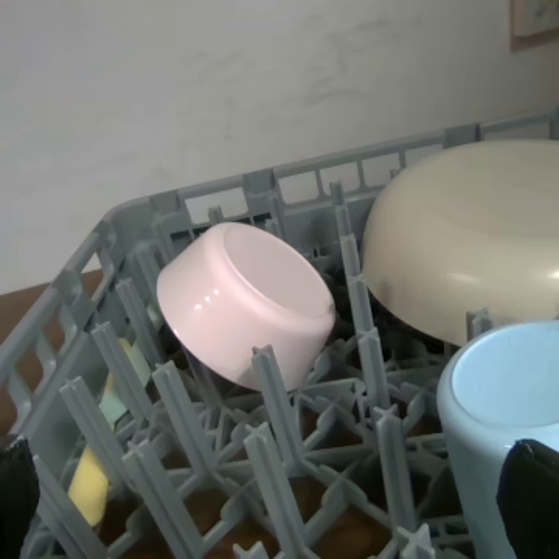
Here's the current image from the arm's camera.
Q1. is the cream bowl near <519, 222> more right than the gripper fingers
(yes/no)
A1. Yes

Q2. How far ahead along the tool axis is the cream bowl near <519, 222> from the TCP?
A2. Around 19.5 cm forward.

